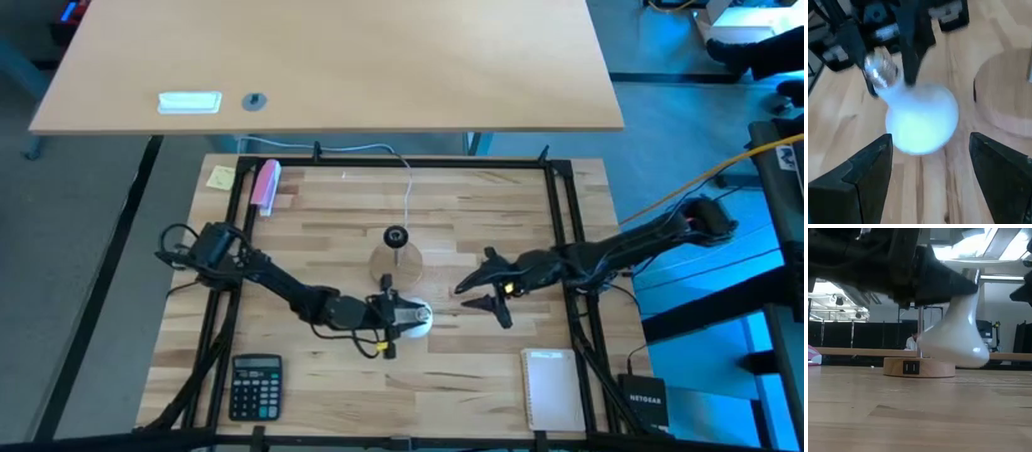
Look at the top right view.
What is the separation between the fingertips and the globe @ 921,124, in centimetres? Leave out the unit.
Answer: 7.3
